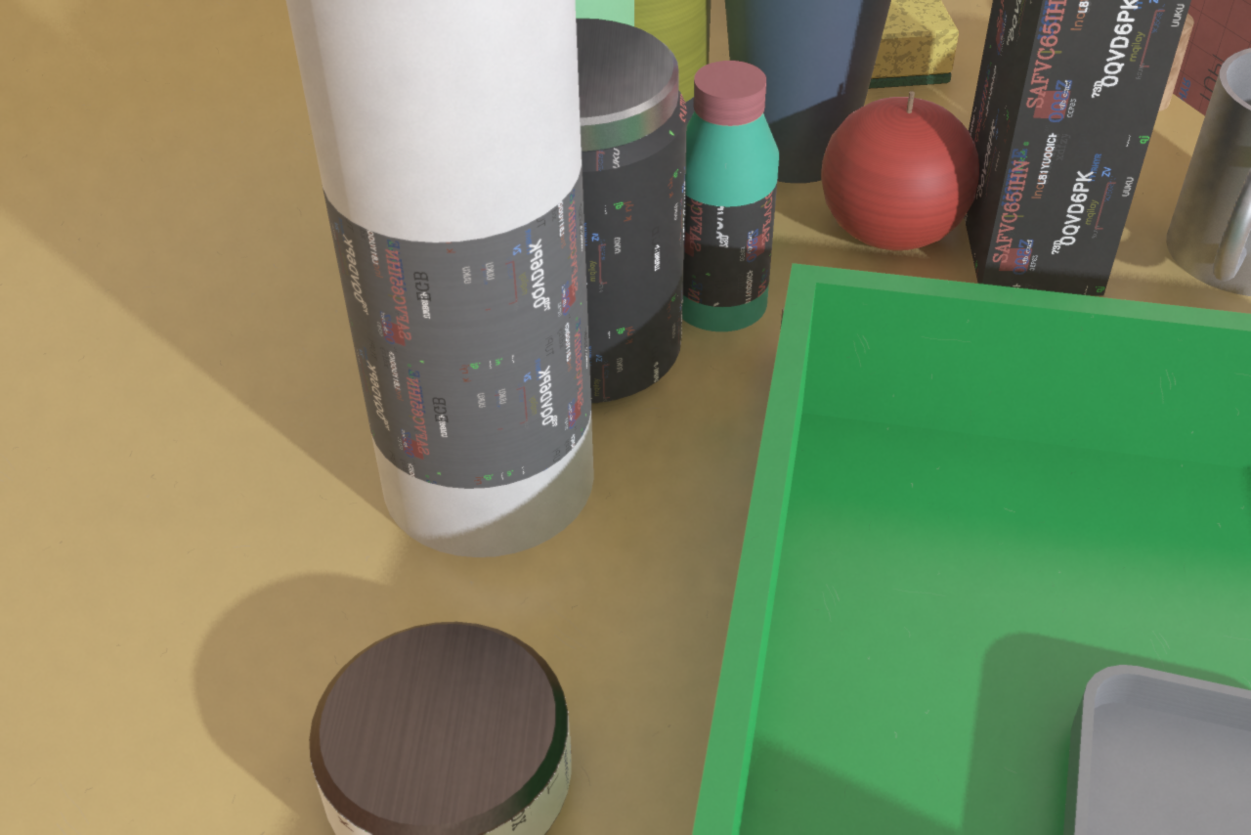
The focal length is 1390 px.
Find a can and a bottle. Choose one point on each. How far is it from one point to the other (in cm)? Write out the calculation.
Can: pixel (443, 736), depth ≈ 44.9 cm
Bottle: pixel (728, 198), depth ≈ 59.1 cm
Difference across the image ≈ 22.2 cm
Depth difference = 59.1 - 44.9 = 14.2 cm
Straight-line distance = √(difference across the image² + depth difference²) = √(22.2² + 14.2²) = 26.4 cm
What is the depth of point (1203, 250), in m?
0.657
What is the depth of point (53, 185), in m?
0.734
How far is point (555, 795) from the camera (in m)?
0.453
